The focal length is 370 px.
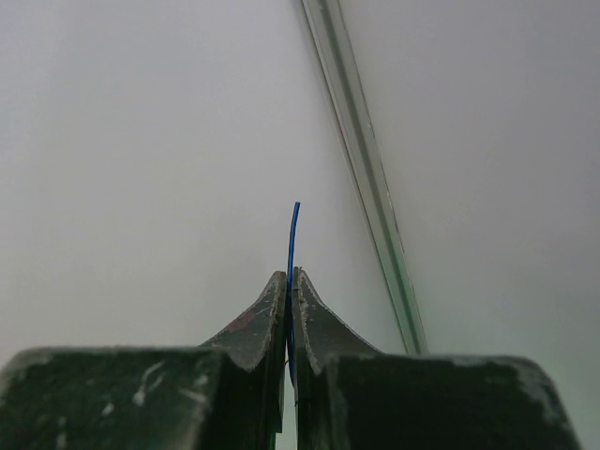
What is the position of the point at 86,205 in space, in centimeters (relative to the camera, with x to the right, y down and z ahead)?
(-22.6, -2.4, 38.7)

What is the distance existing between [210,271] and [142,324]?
113 mm

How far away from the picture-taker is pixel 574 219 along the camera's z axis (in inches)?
9.25

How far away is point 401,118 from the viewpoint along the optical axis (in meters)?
0.364

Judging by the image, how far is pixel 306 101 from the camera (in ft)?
1.344

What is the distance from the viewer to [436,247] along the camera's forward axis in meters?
0.417

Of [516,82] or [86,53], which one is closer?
[516,82]

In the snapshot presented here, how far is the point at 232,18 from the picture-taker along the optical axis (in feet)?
1.156

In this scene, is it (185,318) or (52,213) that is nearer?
(52,213)

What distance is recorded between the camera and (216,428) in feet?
0.100

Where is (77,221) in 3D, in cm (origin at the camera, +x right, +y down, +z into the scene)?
(-23.9, -0.7, 39.1)

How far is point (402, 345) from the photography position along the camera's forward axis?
64.8cm

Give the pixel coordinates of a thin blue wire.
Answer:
[292, 235]

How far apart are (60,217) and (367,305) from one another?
428 mm

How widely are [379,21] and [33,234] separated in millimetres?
405

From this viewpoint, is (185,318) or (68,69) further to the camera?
(185,318)

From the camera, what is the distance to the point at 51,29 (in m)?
0.314

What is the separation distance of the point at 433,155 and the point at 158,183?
0.285 meters
